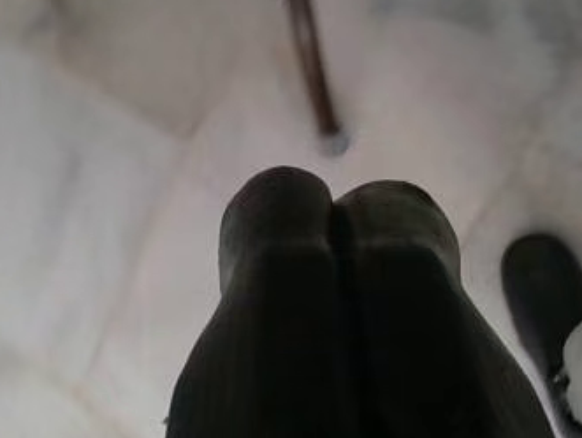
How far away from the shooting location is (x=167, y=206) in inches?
27.53

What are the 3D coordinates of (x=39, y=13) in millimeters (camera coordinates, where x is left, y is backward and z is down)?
(266, -741, -217)

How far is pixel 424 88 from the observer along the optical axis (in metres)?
0.636

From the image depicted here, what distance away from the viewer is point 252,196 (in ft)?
0.317

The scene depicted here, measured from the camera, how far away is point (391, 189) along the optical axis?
0.098 meters

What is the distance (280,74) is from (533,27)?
0.747 feet

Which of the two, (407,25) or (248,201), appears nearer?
(248,201)

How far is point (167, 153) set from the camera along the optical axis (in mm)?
697

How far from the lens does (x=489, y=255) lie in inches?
24.91

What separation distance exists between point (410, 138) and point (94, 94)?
32.0 cm

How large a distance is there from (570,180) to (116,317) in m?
0.444

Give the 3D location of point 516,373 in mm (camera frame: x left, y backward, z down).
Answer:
(-22, -72, 15)

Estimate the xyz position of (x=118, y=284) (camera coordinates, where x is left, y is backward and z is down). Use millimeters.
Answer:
(172, -716, 64)

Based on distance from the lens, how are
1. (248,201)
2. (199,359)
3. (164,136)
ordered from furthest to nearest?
(164,136) > (248,201) > (199,359)

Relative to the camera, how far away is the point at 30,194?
73.9 cm

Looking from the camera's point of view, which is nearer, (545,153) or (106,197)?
(545,153)

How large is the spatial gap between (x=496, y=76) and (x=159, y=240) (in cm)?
35.0

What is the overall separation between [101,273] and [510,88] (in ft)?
1.405

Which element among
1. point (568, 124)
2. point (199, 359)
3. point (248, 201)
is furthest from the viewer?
point (568, 124)

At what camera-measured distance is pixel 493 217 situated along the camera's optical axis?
24.80 inches

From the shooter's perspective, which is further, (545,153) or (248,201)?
(545,153)

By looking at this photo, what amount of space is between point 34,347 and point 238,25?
389mm

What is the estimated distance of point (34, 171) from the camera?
73.7 cm
